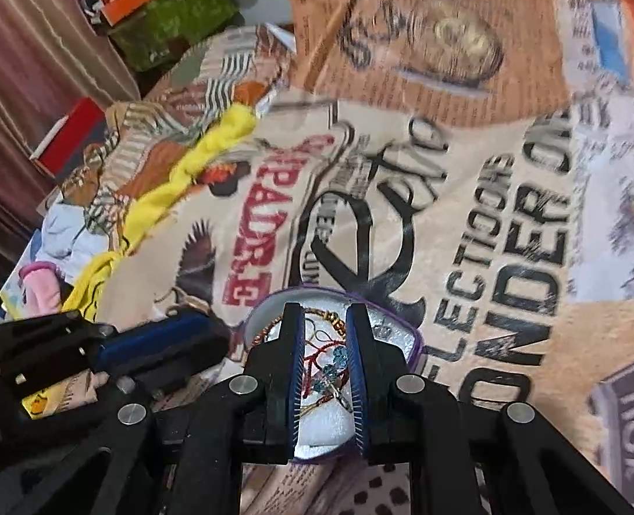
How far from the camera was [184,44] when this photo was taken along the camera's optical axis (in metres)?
0.966

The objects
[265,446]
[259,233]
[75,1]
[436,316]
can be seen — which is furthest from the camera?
[75,1]

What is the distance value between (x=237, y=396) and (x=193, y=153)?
447 millimetres

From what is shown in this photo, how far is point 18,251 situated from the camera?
1.264m

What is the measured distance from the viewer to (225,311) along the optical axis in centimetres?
25.7

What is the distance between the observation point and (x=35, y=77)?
110.7 centimetres

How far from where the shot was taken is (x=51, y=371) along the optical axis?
0.410 feet

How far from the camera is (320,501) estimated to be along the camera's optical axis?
5.96 inches

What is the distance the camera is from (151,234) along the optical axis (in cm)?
31.1

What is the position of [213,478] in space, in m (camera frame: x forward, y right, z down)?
(0.054, -0.018, 0.040)

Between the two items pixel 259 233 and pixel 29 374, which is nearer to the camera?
pixel 29 374

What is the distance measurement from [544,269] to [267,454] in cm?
18.9

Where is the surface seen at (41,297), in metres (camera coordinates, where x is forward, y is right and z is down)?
(0.537, -0.525, 0.089)

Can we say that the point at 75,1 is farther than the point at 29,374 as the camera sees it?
Yes

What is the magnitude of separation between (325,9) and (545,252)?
416 mm

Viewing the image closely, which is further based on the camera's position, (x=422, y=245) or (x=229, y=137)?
(x=229, y=137)

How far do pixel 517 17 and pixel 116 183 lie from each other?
2.681ft

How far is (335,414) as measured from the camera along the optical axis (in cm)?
17.2

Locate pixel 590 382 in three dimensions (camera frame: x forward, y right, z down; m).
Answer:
(0.126, 0.129, 0.063)

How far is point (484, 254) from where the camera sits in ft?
0.671

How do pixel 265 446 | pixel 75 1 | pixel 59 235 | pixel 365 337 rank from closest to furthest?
pixel 265 446, pixel 365 337, pixel 59 235, pixel 75 1

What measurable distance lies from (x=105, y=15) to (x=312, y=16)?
1162 mm

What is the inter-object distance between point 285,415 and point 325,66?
16.76 inches
